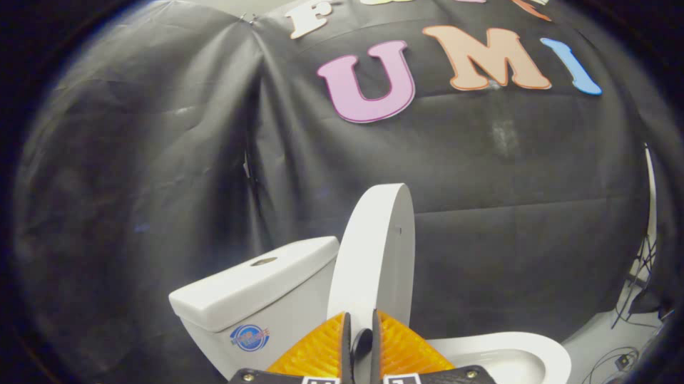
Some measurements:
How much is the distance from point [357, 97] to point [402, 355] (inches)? about 30.9in
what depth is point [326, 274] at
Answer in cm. about 37.7cm
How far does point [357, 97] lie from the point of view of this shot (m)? about 0.723m
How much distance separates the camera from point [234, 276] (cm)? about 28.4cm
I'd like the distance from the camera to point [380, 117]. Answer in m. about 0.692m
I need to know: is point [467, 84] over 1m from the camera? no
